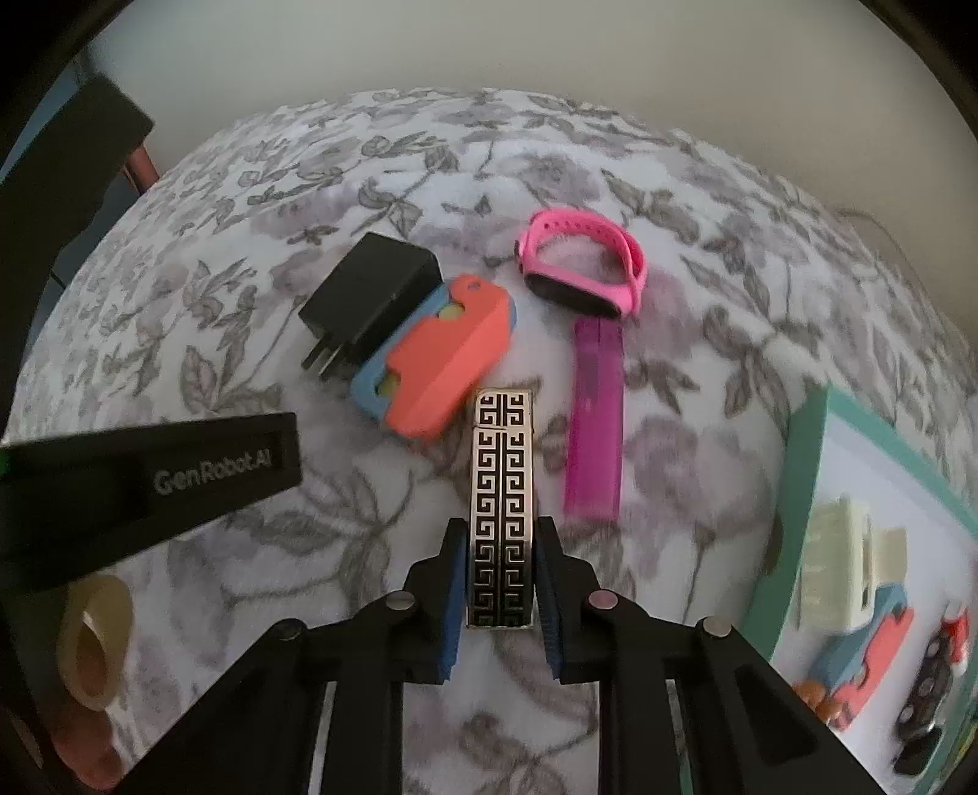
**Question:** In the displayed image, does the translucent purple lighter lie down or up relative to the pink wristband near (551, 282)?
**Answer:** Down.

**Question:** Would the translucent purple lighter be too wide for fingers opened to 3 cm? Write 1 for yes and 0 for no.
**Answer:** 0

